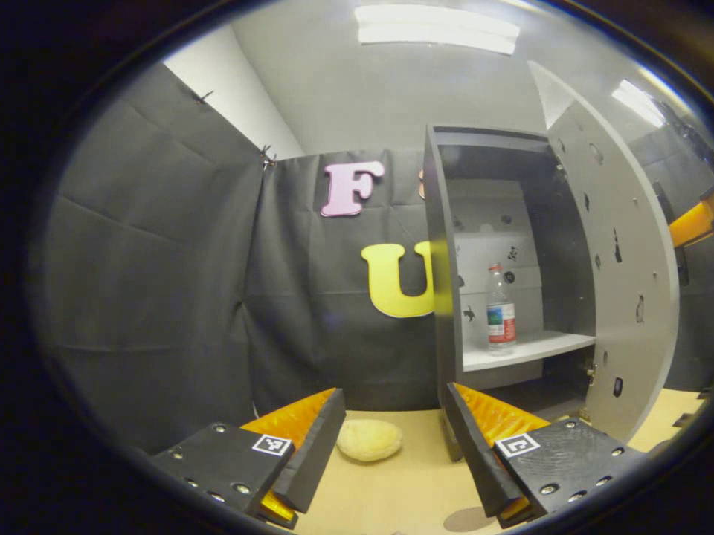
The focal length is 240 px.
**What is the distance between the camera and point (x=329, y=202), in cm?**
106.8 centimetres

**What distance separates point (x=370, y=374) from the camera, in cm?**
85.3 centimetres

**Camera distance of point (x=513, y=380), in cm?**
59.4 centimetres

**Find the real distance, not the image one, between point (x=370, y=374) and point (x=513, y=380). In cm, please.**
54.4 centimetres

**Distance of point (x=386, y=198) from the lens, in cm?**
105.1 centimetres

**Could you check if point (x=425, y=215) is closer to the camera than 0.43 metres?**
no

